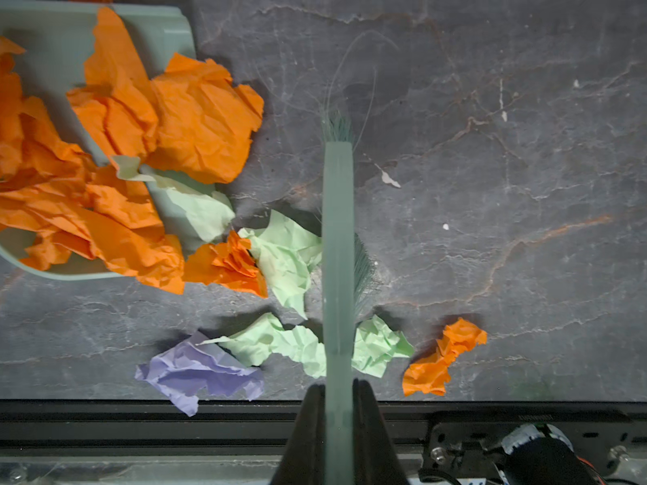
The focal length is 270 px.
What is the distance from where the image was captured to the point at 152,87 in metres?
0.160

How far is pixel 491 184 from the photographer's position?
7.41 inches

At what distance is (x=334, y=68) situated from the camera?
0.554 ft

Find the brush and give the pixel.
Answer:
(338, 201)

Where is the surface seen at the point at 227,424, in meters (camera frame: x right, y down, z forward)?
(-0.087, 0.156, 0.253)

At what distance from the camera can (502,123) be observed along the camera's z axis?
17.6 centimetres

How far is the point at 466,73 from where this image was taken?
0.551 feet

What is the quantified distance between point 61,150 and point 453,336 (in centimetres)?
29.4

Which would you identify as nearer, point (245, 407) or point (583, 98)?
point (583, 98)

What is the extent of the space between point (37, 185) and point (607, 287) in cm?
40.7

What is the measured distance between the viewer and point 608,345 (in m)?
0.228

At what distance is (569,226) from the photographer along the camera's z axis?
0.646 ft

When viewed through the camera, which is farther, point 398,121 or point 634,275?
point 634,275

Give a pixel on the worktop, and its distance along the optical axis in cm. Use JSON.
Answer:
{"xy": [546, 168], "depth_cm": 18.5}

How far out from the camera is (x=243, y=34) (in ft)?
0.542

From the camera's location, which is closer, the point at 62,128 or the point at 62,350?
the point at 62,128

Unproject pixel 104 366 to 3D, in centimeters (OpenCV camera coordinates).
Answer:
(-18.3, 9.8, 23.7)

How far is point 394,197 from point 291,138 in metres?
0.080

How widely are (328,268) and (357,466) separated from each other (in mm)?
45
